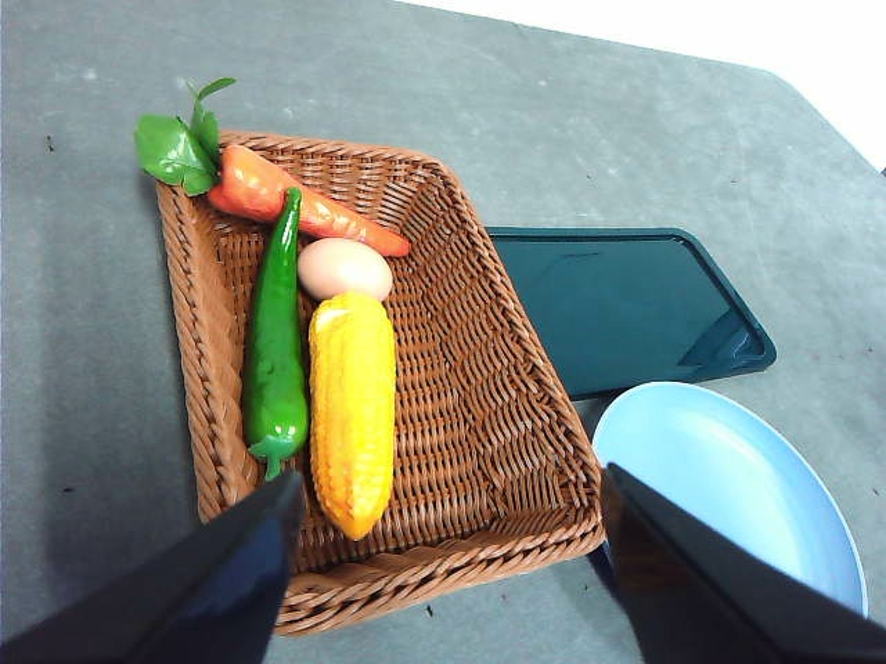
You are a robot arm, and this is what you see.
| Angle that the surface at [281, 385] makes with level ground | 9° |
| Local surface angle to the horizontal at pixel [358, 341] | 8° |
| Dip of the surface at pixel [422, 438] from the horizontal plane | 2° |
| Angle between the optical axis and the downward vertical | 43° |
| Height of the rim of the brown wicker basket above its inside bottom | 2 inches |
